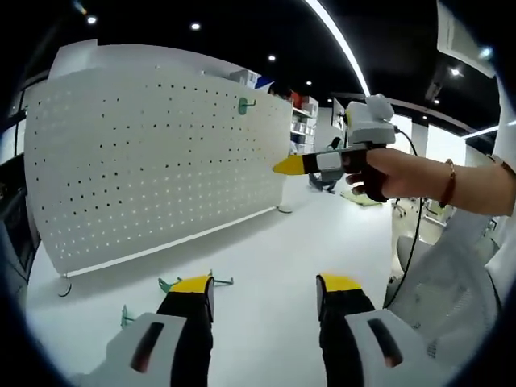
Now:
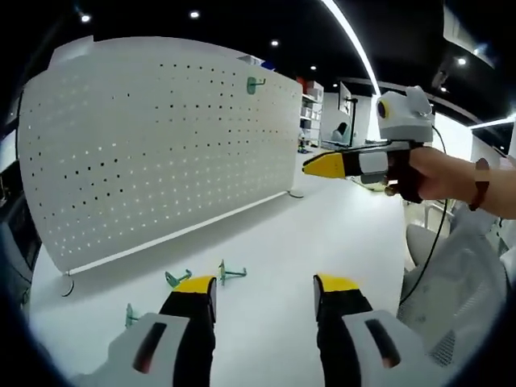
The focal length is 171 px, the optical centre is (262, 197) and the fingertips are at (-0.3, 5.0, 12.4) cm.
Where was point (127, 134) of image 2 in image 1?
[125, 149]
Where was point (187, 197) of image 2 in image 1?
[180, 211]
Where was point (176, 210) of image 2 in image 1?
[169, 222]
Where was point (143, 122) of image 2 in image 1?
[139, 139]
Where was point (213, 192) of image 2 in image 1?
[204, 206]
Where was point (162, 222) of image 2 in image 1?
[156, 233]
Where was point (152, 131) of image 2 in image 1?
[149, 147]
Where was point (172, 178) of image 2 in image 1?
[166, 192]
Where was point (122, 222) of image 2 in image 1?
[120, 231]
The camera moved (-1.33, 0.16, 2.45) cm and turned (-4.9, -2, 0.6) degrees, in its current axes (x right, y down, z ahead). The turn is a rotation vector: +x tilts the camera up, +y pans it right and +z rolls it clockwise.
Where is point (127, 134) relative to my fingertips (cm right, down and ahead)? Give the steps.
In image 1: (125, 149)
Lens distortion: too large to triangulate
Estimated depth ≈ 19.3 cm
Right of the camera ≈ -21.2 cm
Down from the camera ≈ -9.9 cm
From the fingertips = (right, down, depth) − fingertips = (-21.2, -9.9, 19.3) − (-0.3, 5.0, 12.4) = (-20.9, -14.9, 6.9) cm
Between the fingers? no
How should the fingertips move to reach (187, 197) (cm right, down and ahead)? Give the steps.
In image 1: (180, 211)
Lens distortion: small
With the camera's turn undone = (180, 211) rotated by (4.9, 2, -0.6) degrees = (188, 197)
Shift in x = 188 − 187 = 1 px, too small to triangulate
Estimated depth ≈ 32.1 cm
Right of the camera ≈ -15.0 cm
Down from the camera ≈ 0.1 cm
From the fingertips = (right, down, depth) − fingertips = (-15.0, 0.1, 32.1) − (-0.3, 5.0, 12.4) = (-14.7, -4.9, 19.7) cm
Between the fingers? no
